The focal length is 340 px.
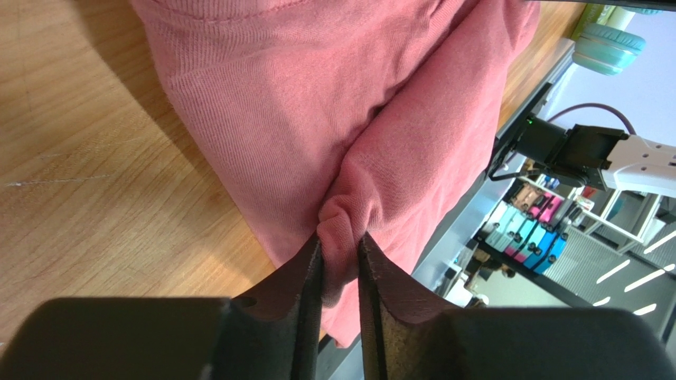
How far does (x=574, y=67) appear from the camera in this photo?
0.682 m

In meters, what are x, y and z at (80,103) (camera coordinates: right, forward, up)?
(-0.061, 0.079, 0.021)

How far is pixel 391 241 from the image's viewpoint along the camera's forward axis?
0.188 metres

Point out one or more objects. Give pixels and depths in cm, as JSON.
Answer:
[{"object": "rose cloth", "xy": [318, 103], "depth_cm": 12.7}]

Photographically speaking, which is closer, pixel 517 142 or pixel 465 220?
pixel 517 142

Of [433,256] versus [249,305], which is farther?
[433,256]

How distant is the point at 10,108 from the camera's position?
7.0 cm

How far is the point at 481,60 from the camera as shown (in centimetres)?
17.4

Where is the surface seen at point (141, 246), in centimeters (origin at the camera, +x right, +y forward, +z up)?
(-6.8, 11.4, -1.8)

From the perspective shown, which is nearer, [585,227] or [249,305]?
[249,305]

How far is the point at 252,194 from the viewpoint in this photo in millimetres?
125

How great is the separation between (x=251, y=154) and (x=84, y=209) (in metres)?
0.049

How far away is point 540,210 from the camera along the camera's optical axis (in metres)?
3.983

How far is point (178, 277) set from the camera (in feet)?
0.447

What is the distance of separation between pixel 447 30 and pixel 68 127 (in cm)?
16.5

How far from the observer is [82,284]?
10.5 centimetres

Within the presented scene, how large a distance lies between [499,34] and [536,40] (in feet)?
0.826

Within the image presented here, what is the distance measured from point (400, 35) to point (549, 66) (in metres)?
0.496
